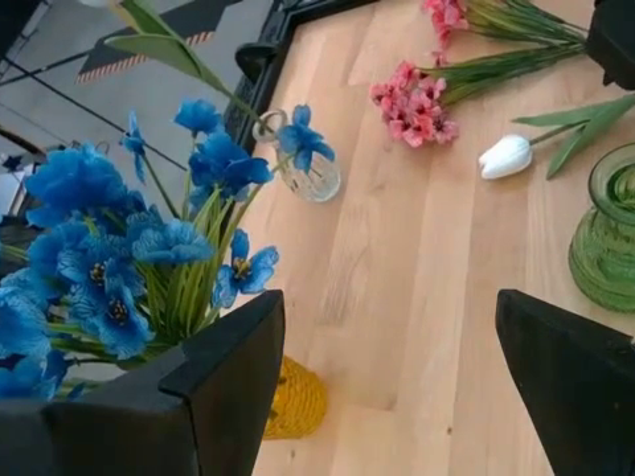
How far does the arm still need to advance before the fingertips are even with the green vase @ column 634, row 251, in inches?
5.1 inches
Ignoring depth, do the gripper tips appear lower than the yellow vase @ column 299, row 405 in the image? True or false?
False
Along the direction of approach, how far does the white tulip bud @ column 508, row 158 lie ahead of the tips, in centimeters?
28.5 centimeters
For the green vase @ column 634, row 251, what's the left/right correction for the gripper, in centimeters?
Right by 14.9 centimeters
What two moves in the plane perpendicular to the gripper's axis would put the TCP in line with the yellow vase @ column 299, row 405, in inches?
Left by 2.1 inches; down by 7.3 inches
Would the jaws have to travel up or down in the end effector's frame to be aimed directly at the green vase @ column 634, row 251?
Down
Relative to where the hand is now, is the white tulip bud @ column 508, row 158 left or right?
Right
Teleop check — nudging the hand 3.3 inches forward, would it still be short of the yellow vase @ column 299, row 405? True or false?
True
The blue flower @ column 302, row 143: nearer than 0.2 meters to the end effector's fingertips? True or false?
True
